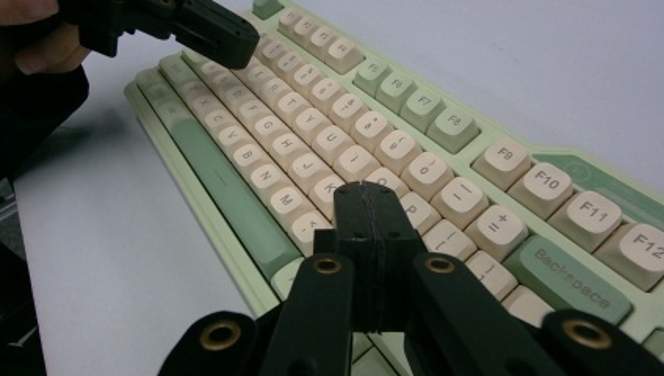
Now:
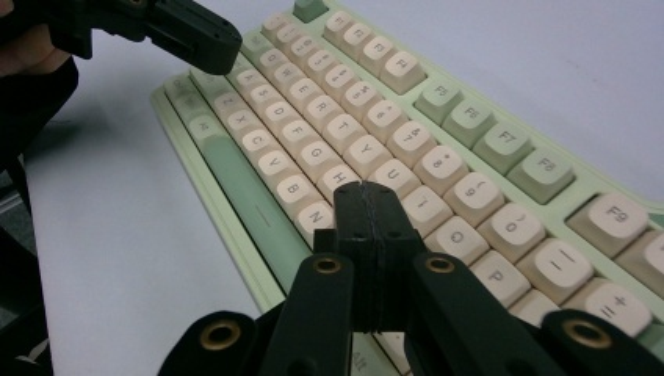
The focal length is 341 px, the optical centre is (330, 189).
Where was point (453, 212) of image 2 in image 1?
[380, 165]
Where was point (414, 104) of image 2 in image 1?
[353, 81]
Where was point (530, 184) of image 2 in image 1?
[442, 137]
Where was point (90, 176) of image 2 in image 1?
[71, 163]
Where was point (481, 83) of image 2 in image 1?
[418, 65]
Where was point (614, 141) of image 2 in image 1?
[525, 106]
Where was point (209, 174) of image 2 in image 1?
[176, 150]
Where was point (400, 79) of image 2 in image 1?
[341, 62]
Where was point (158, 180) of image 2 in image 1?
[134, 163]
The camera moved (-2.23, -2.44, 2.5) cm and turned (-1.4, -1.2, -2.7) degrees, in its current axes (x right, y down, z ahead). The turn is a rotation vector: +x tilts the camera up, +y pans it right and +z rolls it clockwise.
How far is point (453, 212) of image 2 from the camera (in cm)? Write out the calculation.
Match in image 1: (380, 165)
Lens distortion: small
Corrected for the turn = (380, 165) rotated by (1.4, 1.2, 2.7) degrees = (389, 159)
Shift in x = 389 - 453 = -64 px
Pixels from centre = 389 - 330 = 59 px
Depth = (focal length × move right - pixels from centre × move ahead) / shift = (341 × (-2.23) - 59 × 2.5) / (-64) = (-760.43 - 147.5) / (-64) = -907.93 / (-64) = 14.2 cm
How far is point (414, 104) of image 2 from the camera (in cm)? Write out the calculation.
Match in image 1: (353, 81)
Lens distortion: small
Corrected for the turn = (353, 81) rotated by (1.4, 1.2, 2.7) degrees = (366, 73)
Shift in x = 366 - 414 = -48 px
Pixels from centre = 366 - 330 = 36 px
Depth = (focal length × move right - pixels from centre × move ahead) / shift = (341 × (-2.23) - 36 × 2.5) / (-48) = (-760.43 - 90) / (-48) = -850.43 / (-48) = 17.7 cm
